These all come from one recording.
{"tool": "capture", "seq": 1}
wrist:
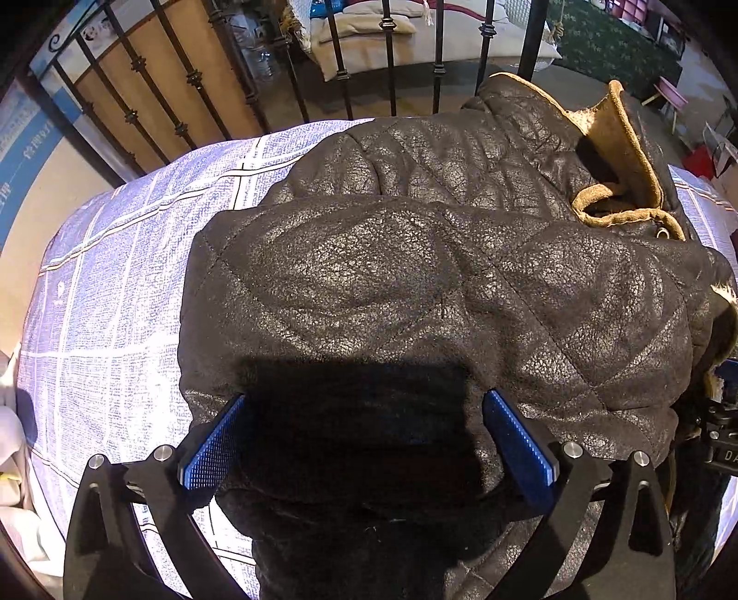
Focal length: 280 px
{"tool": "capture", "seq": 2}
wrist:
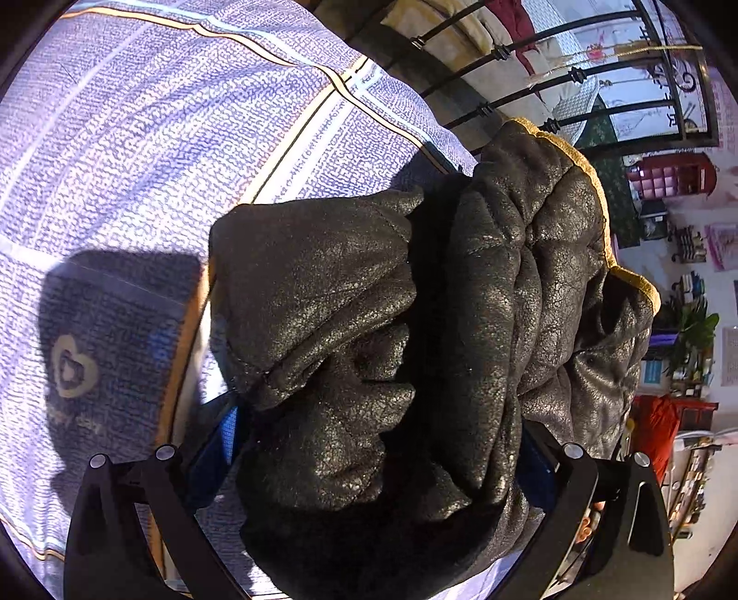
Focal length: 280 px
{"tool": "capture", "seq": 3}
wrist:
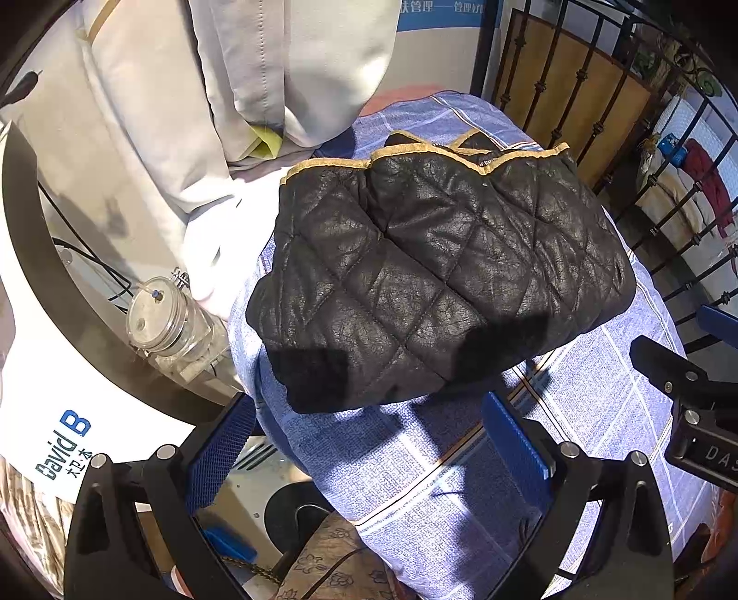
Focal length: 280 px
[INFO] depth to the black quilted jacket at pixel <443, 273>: 0.240 metres
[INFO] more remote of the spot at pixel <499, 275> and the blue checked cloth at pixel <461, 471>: The blue checked cloth at pixel <461, 471>
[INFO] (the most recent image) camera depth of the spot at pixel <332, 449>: 0.285 metres
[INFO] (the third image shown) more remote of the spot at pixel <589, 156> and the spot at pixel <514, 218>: The spot at pixel <589, 156>
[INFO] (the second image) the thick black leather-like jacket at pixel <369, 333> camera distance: 0.083 metres
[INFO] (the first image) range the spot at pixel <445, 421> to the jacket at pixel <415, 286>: 0.056 metres
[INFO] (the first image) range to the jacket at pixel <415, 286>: 0.112 metres
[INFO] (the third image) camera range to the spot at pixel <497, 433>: 0.091 metres
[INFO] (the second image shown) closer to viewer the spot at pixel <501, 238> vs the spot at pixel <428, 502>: The spot at pixel <428, 502>
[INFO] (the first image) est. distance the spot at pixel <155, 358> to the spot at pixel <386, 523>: 0.187 metres
